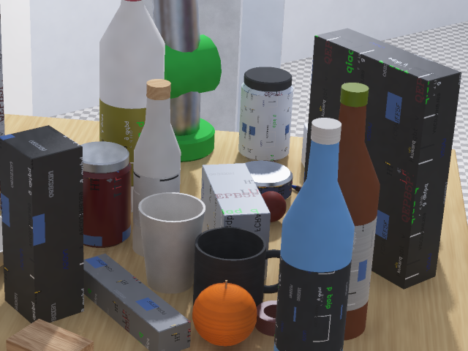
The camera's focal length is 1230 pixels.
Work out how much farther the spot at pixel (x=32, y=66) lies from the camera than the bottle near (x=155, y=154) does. 2.75 meters
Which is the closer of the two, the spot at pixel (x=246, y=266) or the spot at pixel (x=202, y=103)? the spot at pixel (x=246, y=266)
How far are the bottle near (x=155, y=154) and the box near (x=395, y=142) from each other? 0.30 meters
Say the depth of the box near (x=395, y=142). 1.50 meters
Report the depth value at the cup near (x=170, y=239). 1.48 meters
